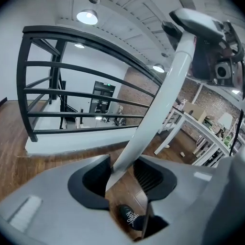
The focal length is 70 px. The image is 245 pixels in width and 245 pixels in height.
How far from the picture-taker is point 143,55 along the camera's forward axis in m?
3.517

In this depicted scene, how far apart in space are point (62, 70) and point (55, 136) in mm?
5066

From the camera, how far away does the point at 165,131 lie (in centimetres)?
203.8

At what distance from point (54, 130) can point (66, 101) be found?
13.954 feet

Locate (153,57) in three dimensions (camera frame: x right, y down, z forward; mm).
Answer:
(1902, -3850, 3203)

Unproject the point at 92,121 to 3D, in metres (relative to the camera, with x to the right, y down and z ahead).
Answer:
(-2.396, -0.050, 5.419)

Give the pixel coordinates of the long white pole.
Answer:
[159,102]

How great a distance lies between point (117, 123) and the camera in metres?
6.267

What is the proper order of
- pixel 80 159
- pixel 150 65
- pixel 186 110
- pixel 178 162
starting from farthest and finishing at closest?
1. pixel 150 65
2. pixel 178 162
3. pixel 186 110
4. pixel 80 159

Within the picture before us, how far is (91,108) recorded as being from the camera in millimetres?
6330

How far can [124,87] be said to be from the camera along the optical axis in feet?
19.798

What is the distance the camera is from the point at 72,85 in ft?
12.857

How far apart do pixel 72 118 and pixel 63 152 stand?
15.491 feet

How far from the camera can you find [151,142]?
1332 mm

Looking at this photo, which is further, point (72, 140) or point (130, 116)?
point (130, 116)

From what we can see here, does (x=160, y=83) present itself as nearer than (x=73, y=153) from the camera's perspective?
No

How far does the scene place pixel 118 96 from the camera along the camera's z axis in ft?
22.218

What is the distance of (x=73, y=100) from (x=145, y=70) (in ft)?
18.398
